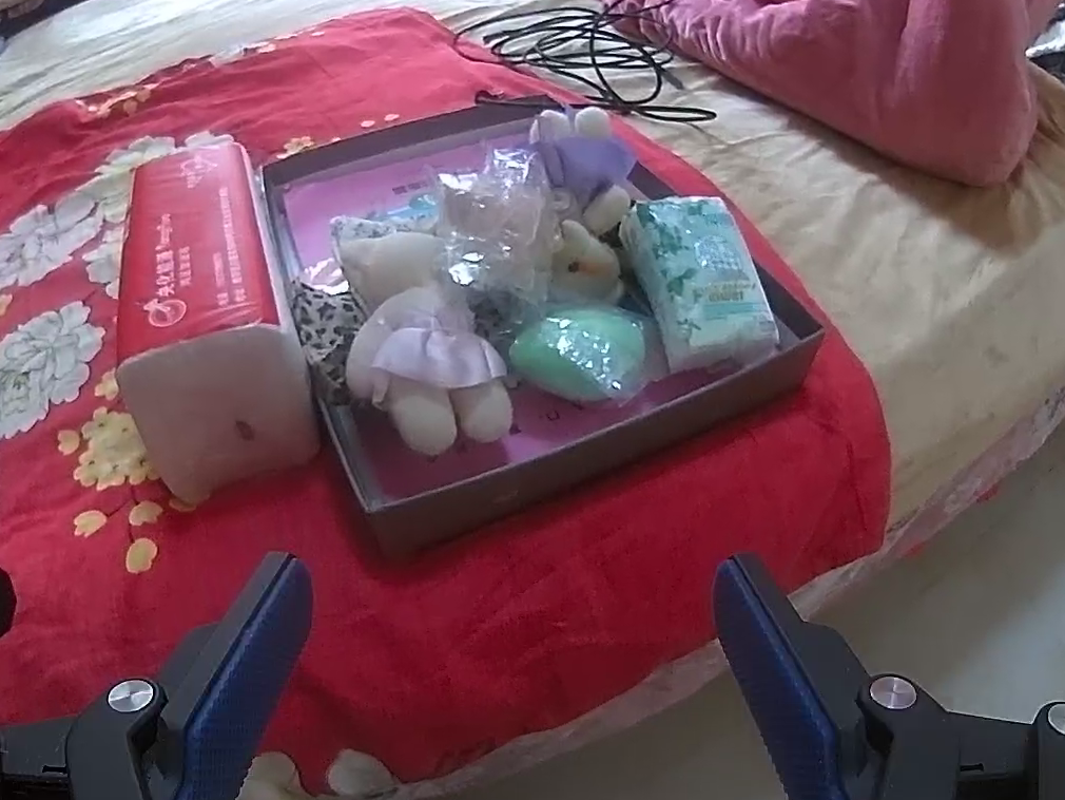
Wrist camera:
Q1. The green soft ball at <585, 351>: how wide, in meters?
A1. 0.043

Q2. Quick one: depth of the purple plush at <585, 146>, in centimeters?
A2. 30.5

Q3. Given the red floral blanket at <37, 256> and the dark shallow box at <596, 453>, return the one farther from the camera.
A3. red floral blanket

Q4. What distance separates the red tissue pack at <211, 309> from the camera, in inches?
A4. 9.2

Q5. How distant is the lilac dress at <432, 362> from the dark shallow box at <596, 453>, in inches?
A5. 2.9

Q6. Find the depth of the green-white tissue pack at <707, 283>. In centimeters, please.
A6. 27.4

